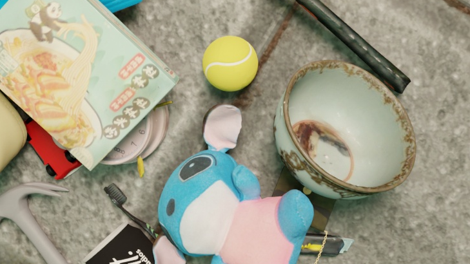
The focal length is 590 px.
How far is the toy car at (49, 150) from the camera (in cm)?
75.2
